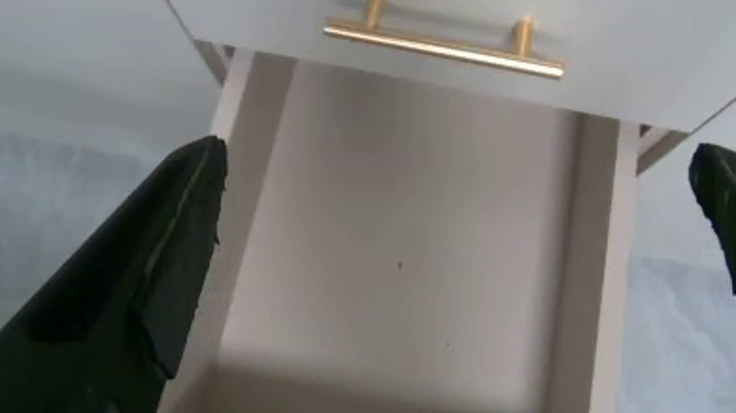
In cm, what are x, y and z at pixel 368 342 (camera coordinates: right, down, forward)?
(0.3, 13.3, 61.6)

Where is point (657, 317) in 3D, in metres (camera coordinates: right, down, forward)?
(0.457, 0.176, 0.945)

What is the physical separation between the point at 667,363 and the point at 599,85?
0.67 m

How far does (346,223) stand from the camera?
64.5 cm

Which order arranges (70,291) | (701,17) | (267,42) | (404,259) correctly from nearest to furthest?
(70,291) → (701,17) → (267,42) → (404,259)

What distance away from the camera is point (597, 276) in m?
0.50

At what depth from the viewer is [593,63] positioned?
0.41 metres

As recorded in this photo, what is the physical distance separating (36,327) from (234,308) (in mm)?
557

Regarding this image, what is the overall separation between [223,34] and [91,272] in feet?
1.35

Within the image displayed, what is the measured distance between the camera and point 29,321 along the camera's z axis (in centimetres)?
8.3

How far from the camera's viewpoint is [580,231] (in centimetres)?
56.9

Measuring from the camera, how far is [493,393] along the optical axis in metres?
0.60

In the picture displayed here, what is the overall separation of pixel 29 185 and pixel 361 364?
775 mm

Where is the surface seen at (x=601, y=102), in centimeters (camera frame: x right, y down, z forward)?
(18.1, -8.0, 46.1)

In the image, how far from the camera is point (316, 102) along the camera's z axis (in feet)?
2.21

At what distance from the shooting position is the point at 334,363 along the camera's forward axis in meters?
0.61

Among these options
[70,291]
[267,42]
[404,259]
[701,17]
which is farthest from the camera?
[404,259]

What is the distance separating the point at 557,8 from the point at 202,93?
0.38 m

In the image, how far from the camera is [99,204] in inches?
42.60

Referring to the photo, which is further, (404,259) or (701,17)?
(404,259)

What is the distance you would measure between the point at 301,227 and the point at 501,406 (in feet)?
0.87

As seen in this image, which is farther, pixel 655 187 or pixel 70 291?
pixel 655 187

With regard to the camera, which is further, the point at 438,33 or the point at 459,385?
the point at 459,385
